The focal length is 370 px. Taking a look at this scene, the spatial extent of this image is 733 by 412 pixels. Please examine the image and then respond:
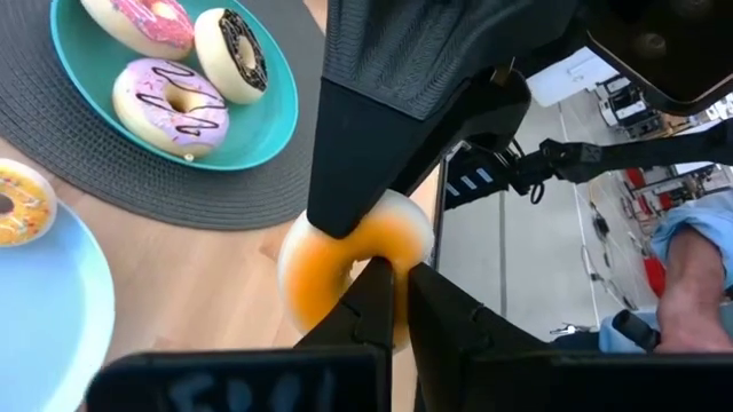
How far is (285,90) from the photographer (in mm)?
386

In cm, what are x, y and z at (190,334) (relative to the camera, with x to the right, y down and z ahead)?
(-13.2, 9.2, 27.2)

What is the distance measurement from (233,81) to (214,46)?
3.0 cm

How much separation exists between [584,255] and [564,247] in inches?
20.47

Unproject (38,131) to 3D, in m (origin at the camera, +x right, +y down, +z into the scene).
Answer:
(-0.220, -0.052, 0.243)

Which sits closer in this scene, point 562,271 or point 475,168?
point 475,168

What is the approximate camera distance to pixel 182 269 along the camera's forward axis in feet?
0.925

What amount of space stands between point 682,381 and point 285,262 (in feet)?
0.282

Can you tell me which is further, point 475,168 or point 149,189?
point 475,168

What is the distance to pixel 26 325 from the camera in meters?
0.211

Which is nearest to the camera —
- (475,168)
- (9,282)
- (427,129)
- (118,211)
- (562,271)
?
(427,129)

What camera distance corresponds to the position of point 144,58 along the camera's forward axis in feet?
0.905

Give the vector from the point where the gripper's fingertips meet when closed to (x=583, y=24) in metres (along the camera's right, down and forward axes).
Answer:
(0.060, -0.080, 0.011)

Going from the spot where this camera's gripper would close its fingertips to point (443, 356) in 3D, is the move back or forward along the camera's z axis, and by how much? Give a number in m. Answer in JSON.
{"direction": "back", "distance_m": 0.040}

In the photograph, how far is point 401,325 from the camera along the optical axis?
9.6 cm

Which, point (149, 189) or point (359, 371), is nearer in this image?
point (359, 371)

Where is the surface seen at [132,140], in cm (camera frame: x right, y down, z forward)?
(-16.8, -4.9, 26.0)

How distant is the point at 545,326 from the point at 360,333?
9.820 ft

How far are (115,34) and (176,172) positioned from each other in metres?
0.105

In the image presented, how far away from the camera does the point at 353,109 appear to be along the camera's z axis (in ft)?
0.282

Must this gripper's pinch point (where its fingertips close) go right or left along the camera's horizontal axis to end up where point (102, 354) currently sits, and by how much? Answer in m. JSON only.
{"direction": "left", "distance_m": 0.170}

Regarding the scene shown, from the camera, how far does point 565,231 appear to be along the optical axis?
140.52 inches

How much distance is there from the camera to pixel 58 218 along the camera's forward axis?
226 millimetres

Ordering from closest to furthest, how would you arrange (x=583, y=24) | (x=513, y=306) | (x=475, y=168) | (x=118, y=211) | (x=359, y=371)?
(x=359, y=371) < (x=583, y=24) < (x=118, y=211) < (x=475, y=168) < (x=513, y=306)

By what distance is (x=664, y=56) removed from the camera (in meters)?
0.109

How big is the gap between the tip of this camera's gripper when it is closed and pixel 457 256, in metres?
2.113

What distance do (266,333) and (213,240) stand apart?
90 millimetres
